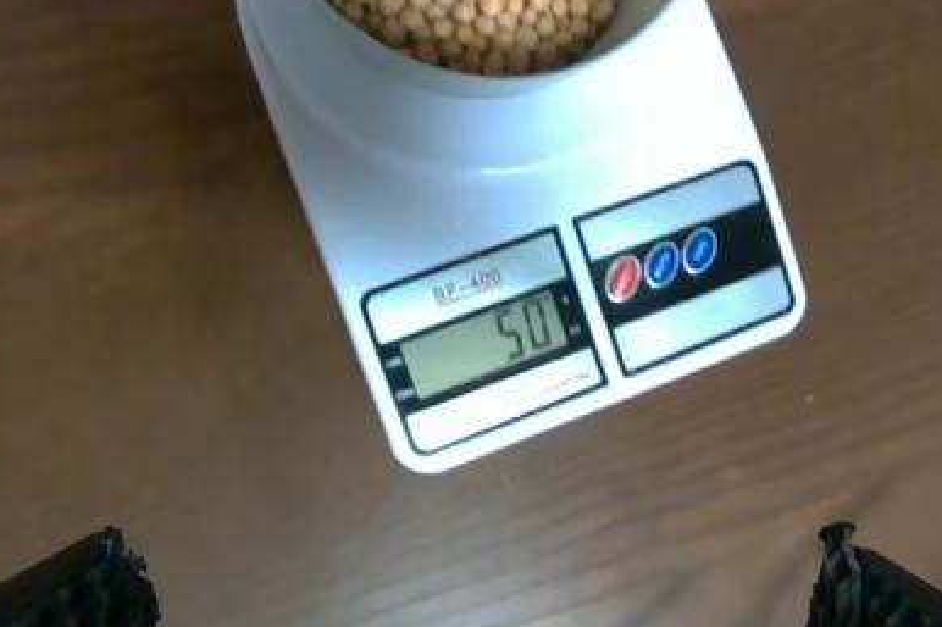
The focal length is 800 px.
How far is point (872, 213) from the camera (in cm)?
30.0
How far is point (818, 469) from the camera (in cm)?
28.8
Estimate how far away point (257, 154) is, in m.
0.266
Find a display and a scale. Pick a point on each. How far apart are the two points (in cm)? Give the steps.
Display: at (486, 335), depth ≈ 25.4 cm
Scale: at (506, 237), depth ≈ 25.5 cm
Difference across the image ≈ 3.2 cm
Depth difference = 25.5 − 25.4 = 0.1 cm
Distance = √(difference across the image² + depth difference²) = √(3.2² + 0.1²) = 3.2 cm
